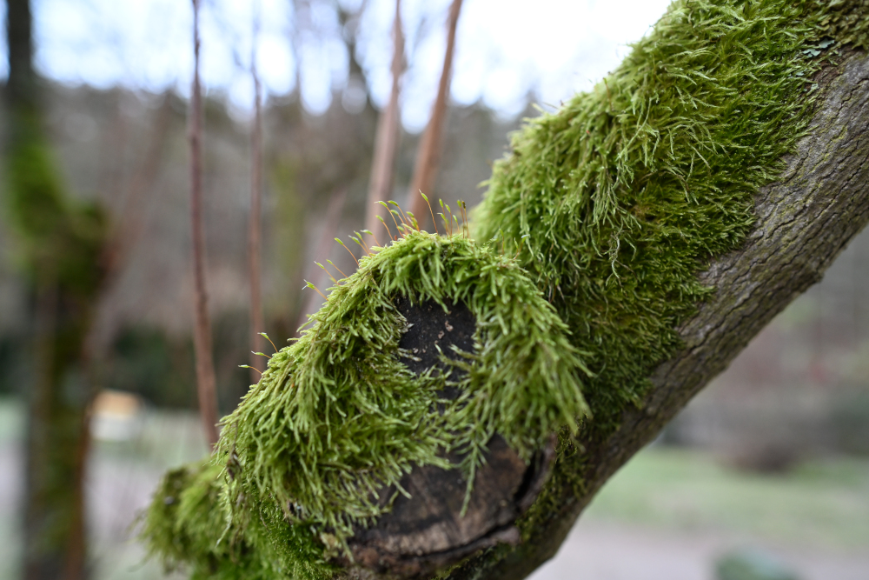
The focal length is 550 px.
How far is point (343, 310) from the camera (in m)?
0.15
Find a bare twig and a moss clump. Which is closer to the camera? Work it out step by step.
Bare twig: pixel (255, 215), depth ≈ 27.4 cm
Moss clump: pixel (390, 410), depth ≈ 15.3 cm
Comparison: 15.3 < 27.4
Closer: moss clump
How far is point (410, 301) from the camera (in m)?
0.16
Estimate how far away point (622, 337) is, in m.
0.18
